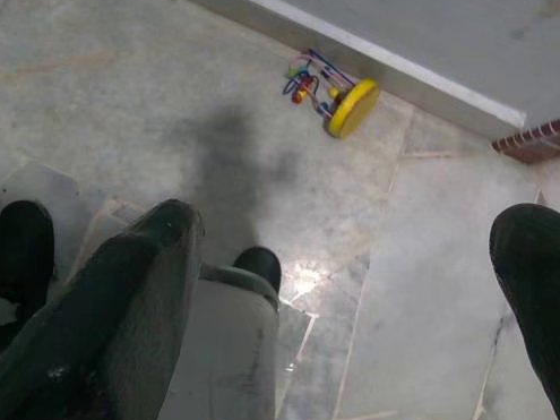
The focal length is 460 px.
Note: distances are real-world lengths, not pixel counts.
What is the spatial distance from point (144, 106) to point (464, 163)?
0.45 m

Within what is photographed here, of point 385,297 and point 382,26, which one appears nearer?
point 382,26

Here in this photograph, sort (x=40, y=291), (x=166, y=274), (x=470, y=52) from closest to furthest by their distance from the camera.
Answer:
(x=166, y=274) < (x=470, y=52) < (x=40, y=291)

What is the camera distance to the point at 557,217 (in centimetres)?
8.5

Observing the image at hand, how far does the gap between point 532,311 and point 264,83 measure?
23.19 inches

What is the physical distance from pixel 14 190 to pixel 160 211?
2.085 ft

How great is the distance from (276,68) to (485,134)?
0.998 feet

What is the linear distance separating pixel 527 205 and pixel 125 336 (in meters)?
0.08

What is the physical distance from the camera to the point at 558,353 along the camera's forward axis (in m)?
0.07

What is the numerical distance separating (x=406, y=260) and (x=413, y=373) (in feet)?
0.50

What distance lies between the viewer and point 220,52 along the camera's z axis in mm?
637

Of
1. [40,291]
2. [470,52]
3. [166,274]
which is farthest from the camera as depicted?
[40,291]

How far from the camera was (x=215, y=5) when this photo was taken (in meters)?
0.61

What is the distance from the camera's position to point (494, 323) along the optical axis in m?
0.63

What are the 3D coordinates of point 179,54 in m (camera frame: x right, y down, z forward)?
(-0.139, -0.215, 0.638)

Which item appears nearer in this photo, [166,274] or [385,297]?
[166,274]

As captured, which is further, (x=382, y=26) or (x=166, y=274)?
(x=382, y=26)

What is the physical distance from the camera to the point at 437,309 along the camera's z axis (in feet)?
2.07

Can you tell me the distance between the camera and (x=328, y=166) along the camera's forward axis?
0.63 metres

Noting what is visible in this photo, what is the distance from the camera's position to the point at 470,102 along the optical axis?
55.3 cm

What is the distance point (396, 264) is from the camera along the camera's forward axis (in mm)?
631

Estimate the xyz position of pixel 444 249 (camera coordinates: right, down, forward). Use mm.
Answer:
(229, 55, 631)

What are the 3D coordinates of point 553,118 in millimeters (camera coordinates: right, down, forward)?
(319, -107, 513)
